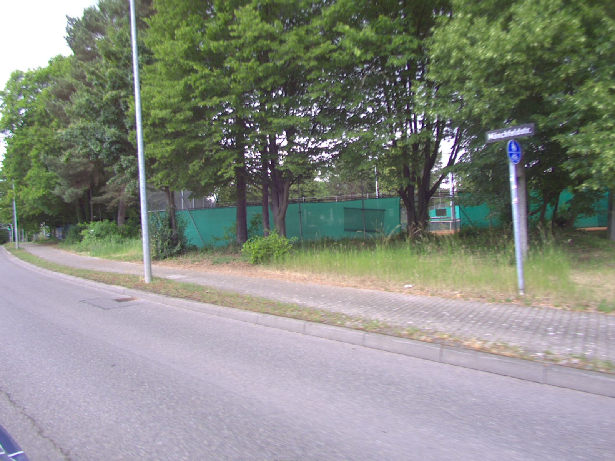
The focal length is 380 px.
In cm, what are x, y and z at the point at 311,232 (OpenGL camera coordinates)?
(17, -10, -1838)

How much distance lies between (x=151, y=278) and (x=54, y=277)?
5845 mm

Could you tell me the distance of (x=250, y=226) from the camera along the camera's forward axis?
18.3m

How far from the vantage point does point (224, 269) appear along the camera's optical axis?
1211 centimetres

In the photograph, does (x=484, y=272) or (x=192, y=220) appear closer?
(x=484, y=272)

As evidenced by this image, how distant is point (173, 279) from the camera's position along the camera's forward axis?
10.2 m

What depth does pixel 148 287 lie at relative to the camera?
9238mm

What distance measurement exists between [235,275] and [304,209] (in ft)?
26.1

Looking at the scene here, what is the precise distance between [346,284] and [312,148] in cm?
509

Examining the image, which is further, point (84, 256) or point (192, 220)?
point (84, 256)

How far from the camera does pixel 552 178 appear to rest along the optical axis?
1182cm

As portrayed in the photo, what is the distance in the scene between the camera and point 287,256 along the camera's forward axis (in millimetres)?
11345

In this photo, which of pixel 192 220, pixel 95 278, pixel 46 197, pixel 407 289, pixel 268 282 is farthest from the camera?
pixel 46 197

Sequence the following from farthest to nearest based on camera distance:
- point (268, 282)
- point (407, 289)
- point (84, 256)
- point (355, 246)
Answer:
point (84, 256), point (355, 246), point (268, 282), point (407, 289)

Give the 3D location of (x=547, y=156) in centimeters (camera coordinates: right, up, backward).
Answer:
(718, 216, -1187)

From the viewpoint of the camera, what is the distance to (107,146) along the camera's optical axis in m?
13.5

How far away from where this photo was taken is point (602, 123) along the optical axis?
7129 millimetres

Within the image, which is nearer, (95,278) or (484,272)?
(484,272)

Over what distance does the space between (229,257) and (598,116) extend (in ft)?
36.5

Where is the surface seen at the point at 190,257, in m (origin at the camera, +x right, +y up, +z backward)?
(-4.63, -1.06, -14.90)

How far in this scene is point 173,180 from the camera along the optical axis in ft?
48.6

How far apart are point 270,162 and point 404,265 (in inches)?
264

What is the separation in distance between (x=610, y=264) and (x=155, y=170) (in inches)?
542
